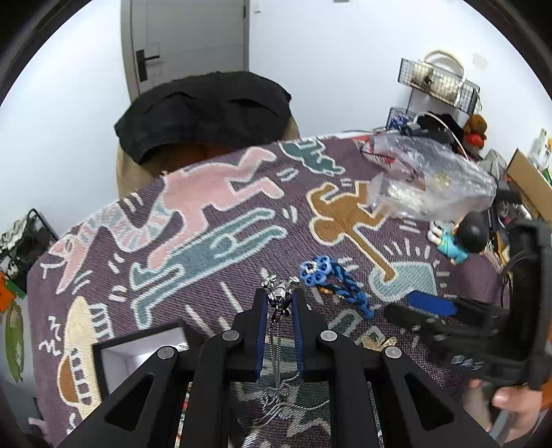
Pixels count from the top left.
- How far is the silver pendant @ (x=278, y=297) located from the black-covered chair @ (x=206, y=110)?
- 520 millimetres.
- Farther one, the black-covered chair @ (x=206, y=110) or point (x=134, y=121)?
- The black-covered chair @ (x=206, y=110).
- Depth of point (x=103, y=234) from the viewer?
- 261 millimetres.
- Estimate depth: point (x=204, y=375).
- 54 millimetres.
